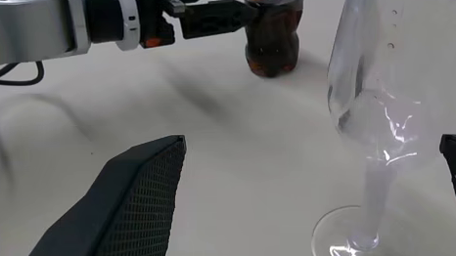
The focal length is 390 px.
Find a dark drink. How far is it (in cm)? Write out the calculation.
Position in the image: (271, 32)
Edges: (247, 33), (296, 33)
Span in pixels = 296 − 247 = 49 px
Physical span ≈ 5.4 cm
Distance = focal length × physical span / span in pixels = 390 × 5.4 / 49 = 43.0 cm
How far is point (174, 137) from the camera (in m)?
0.099
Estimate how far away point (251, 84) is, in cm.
43.1
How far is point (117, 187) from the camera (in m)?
0.069
